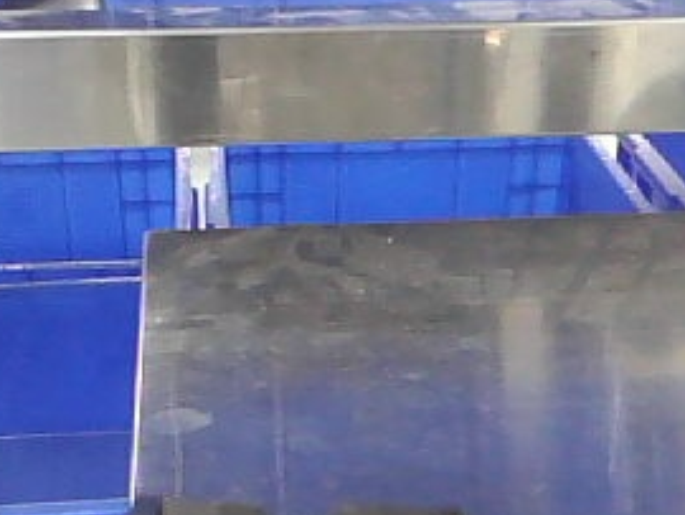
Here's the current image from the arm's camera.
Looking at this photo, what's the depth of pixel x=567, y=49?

Around 60.3 cm.

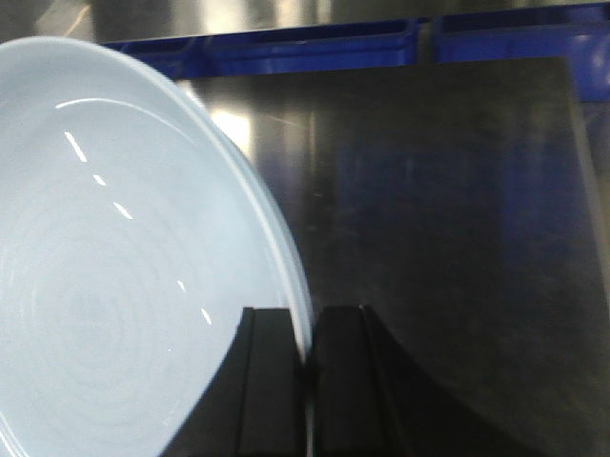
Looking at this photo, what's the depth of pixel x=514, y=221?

Around 31.6 cm.

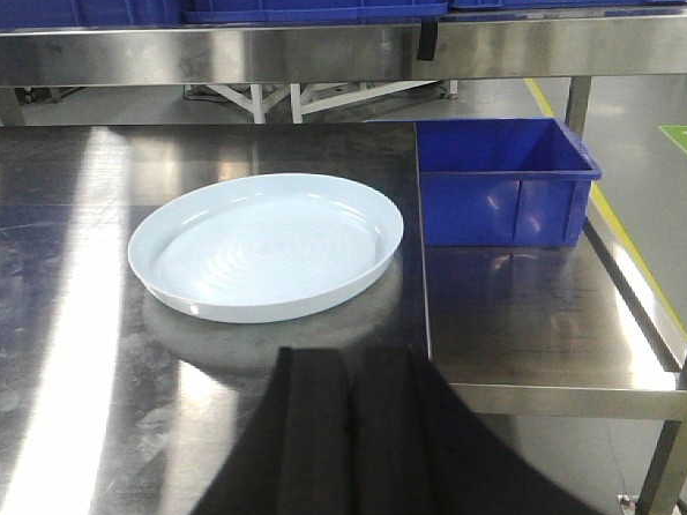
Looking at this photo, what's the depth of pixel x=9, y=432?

Around 27.7 cm.

